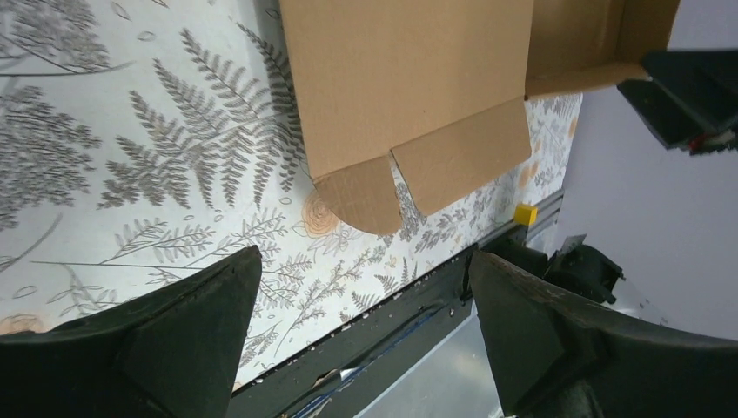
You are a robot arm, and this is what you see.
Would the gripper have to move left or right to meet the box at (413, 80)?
Easy: right.
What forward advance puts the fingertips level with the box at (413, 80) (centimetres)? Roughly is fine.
15 cm from the fingertips.
